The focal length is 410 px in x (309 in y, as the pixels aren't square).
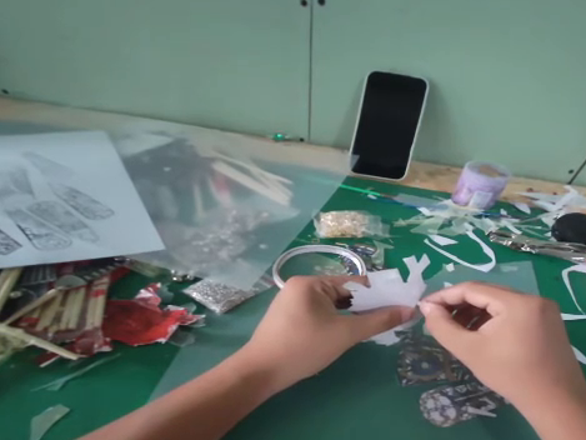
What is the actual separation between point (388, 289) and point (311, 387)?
0.11m

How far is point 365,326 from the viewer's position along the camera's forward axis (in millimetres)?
244

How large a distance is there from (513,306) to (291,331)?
133 millimetres

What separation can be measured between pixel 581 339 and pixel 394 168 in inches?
13.67

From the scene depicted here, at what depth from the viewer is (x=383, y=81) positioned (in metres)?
0.53

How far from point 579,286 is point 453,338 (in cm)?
24.8

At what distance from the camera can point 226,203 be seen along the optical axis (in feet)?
1.56

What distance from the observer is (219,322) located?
0.32 meters

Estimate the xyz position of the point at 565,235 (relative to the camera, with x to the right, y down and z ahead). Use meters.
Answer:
(0.316, 0.018, 0.425)

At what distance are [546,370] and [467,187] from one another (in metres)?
0.34

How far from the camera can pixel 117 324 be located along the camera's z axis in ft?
1.08

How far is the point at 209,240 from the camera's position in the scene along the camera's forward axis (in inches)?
16.06

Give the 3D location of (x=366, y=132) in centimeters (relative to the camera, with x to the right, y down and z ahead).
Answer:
(9.6, -14.1, 53.8)

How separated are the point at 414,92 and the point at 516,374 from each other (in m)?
0.46

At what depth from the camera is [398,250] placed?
0.41 m

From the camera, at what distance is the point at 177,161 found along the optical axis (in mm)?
530

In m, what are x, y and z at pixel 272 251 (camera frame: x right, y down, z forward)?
(-0.018, 0.041, 0.399)

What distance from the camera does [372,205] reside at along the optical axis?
482 millimetres
